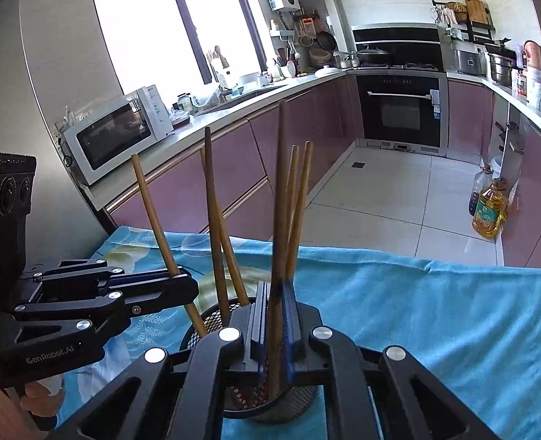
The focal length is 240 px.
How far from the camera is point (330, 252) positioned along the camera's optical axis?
29.6cm

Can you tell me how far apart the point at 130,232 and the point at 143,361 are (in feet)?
1.780

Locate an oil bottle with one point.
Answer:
(489, 209)

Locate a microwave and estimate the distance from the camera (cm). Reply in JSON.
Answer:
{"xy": [114, 137], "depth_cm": 74.3}

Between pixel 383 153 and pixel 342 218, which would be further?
pixel 383 153

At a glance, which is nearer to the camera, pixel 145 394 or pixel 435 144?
pixel 145 394

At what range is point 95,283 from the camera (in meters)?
0.122

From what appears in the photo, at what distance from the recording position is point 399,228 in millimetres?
1271

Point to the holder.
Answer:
(208, 320)

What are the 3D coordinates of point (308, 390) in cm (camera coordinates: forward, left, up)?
(15.8, -3.2, -14.0)

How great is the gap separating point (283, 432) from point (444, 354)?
6.60 inches

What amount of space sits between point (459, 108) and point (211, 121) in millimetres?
1922

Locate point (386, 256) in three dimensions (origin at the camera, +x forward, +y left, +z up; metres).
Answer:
(0.263, -0.140, -0.043)

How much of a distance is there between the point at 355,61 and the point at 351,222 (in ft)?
5.765

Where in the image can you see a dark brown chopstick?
(280,194)

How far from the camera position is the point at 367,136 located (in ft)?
6.969

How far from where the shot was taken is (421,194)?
144.5 cm

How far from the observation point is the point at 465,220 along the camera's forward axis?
44.54 inches

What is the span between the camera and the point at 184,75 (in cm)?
139.3

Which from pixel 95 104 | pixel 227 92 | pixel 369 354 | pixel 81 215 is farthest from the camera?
pixel 227 92

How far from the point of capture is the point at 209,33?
1.441 m
